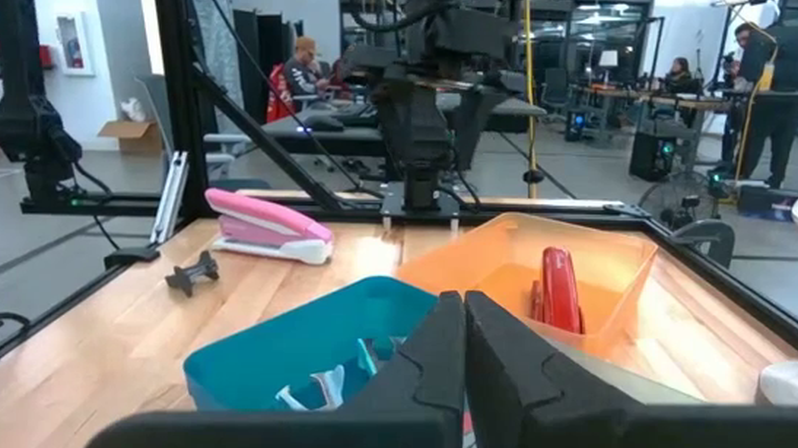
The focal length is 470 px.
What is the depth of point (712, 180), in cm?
341.2
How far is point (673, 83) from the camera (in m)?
3.843
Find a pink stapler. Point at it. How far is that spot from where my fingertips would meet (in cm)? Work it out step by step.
Where the fingertips would meet: pixel (466, 311), depth ≈ 10.9 cm
Pink stapler: pixel (267, 229), depth ≈ 60.7 cm
Forward = object depth - fingertip depth = 60.7 - 10.9 = 49.8 cm
Right of the fingertips ≈ -20.7 cm
Down from the fingertips ≈ -2.0 cm
Total distance = √(forward² + right² + down²) = √(49.8² + (-20.7)² + (-2.0)²) = 54.0 cm
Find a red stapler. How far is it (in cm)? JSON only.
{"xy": [556, 307], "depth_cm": 43.0}
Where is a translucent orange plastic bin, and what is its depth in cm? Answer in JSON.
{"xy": [487, 263], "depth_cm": 58.8}
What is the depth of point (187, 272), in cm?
53.3
